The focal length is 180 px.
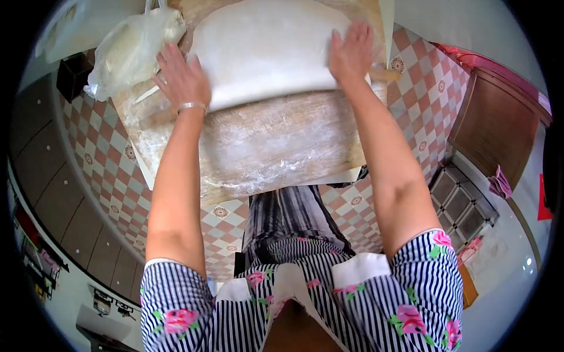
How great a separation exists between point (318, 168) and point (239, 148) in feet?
0.789

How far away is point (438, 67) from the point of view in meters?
0.880

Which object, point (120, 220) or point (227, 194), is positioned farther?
point (120, 220)

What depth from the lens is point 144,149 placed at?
40.3 cm

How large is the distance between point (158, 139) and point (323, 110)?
445 mm

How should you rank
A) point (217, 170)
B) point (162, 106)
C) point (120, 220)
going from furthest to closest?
point (120, 220) → point (217, 170) → point (162, 106)

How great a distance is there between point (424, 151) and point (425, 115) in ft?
1.430

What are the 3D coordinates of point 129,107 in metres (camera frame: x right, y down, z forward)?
(-0.404, -0.155, 0.326)

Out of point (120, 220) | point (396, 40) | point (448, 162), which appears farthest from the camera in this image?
point (448, 162)

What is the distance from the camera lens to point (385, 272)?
17.5 cm

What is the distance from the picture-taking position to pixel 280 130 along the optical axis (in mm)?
448

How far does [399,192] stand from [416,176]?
3.8cm

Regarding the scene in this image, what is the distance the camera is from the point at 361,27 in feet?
0.896

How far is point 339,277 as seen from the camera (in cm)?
19.9

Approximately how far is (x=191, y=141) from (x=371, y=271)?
0.338 meters

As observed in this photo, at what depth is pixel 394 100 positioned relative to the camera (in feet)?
3.398

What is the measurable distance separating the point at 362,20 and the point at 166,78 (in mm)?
430

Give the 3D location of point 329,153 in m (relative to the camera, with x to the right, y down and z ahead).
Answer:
(0.134, -0.036, 0.511)

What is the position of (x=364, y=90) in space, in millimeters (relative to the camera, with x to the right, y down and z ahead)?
(154, -143, 291)

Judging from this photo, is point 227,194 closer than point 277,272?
No

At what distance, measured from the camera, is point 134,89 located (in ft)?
0.999

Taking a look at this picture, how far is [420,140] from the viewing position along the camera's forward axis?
1.301 metres

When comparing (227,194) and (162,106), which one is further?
(227,194)
